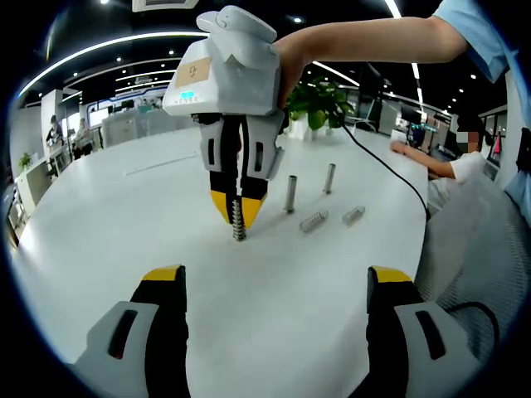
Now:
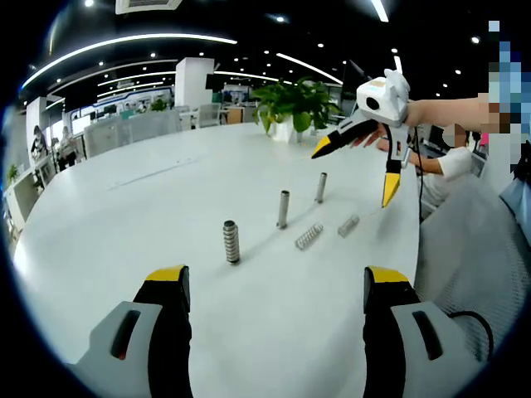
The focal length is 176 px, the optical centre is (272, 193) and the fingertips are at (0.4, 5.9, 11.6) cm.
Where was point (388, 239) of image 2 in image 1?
[393, 230]
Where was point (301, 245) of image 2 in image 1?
[305, 228]
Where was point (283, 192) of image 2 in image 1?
[291, 177]
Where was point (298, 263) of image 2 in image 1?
[301, 246]
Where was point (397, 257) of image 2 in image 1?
[400, 248]
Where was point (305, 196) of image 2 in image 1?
[314, 187]
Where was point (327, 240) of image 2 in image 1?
[331, 226]
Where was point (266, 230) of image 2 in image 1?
[273, 214]
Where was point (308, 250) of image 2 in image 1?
[312, 234]
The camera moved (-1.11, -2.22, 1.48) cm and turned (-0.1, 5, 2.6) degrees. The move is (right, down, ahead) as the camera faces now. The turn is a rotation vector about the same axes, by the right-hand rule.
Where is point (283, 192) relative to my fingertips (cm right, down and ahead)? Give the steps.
Match in image 1: (291, 177)
Lens distortion: small
Corrected for the turn = (291, 177) rotated by (0.1, -5, -2.6) degrees = (275, 176)
Disparity in y = 176 - 192 = -16 px
Pixels from centre = 176 - 193 = -17 px
Depth = (focal length * move down - pixels from centre * move ahead) / disparity = (176 * (-2.22) - (-17) * 1.48) / (-16) = (-390.72 - (-25.16)) / (-16) = -365.56 / (-16) = 22.8 cm
Right of the camera = (x - centre x) * depth / focal length = (283 - 272) * 22.8 / 176 = 1.4 cm
Down from the camera = (y - centre y) * depth / focal length = (192 - 193) * 22.8 / 176 = -0.1 cm
From the fingertips = (right, down, depth) - fingertips = (1.4, -0.1, 22.8) - (0.4, 5.9, 11.6) = (1.0, -6.0, 11.2) cm
Is that point where the fingertips would close? no
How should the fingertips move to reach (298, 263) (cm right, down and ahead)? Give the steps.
Match in image 1: (301, 246)
Lens distortion: too large to triangulate
Estimated depth ≈ 19.8 cm
Right of the camera ≈ 3.0 cm
Down from the camera ≈ 8.4 cm
From the fingertips = (right, down, depth) - fingertips = (3.0, 8.4, 19.8) - (0.4, 5.9, 11.6) = (2.6, 2.5, 8.2) cm
Is that point where the fingertips would close? no
